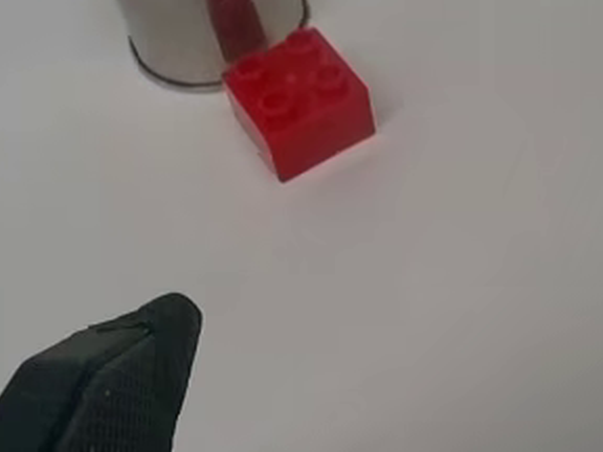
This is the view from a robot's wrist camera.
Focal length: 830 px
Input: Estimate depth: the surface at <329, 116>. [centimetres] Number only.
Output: 23
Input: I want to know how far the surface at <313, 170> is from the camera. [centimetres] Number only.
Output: 24
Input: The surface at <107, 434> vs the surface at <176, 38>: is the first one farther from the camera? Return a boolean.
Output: false
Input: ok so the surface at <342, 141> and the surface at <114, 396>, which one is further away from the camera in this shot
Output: surface at <342, 141>
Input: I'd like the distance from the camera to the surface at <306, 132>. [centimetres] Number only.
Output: 23
